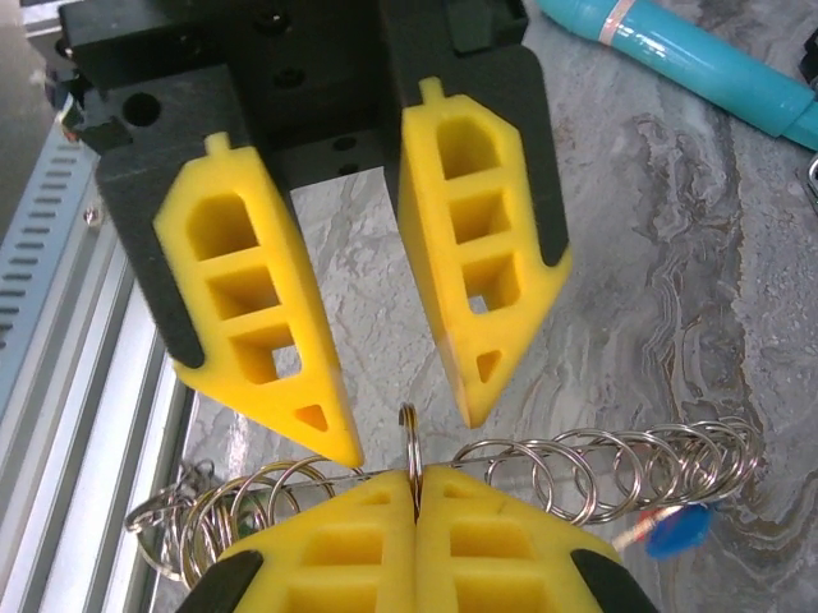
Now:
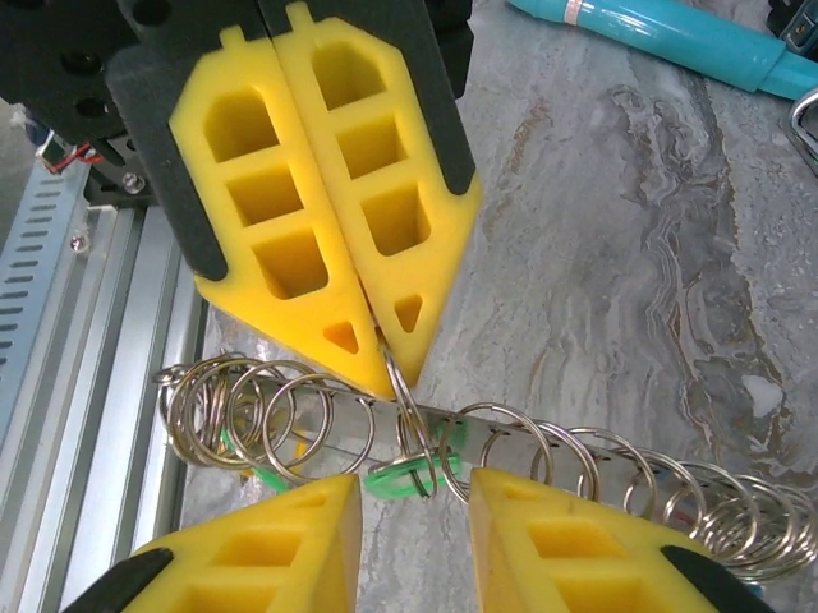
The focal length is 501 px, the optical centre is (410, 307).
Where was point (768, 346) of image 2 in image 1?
[755, 396]
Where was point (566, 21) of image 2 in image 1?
[601, 40]
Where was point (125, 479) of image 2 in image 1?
[122, 458]
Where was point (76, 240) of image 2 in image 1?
[89, 213]
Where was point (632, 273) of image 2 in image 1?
[633, 309]
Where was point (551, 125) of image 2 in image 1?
[573, 148]
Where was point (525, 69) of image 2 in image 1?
[554, 86]
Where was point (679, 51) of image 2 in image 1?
[709, 87]
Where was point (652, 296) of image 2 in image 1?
[650, 334]
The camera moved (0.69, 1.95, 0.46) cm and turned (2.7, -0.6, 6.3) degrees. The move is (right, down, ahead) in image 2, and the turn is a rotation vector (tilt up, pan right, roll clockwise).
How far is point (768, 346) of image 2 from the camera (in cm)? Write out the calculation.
In image 1: (755, 396)
Lens distortion: small
Without the rotation = (755, 396) rotated by (-2.7, 0.6, -6.3) degrees = (775, 382)
Shift in y = 382 - 346 = 36 px
Pixels from centre = 382 - 307 = 75 px
Depth = (focal length * move down - pixels from centre * move ahead) / shift = (501 * 1.95 - 75 * 0.46) / 36 = (976.95 - 34.5) / 36 = 942.45 / 36 = 26.2 cm
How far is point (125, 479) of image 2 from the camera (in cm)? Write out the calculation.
In image 1: (122, 458)
Lens distortion: small
Without the rotation = (122, 458) rotated by (-2.7, 0.6, -6.3) degrees = (144, 514)
Shift in y = 514 - 479 = 35 px
Pixels from centre = 514 - 307 = 207 px
Depth = (focal length * move down - pixels from centre * move ahead) / shift = (501 * 1.95 - 207 * 0.46) / 35 = (976.95 - 95.22) / 35 = 881.73 / 35 = 25.2 cm
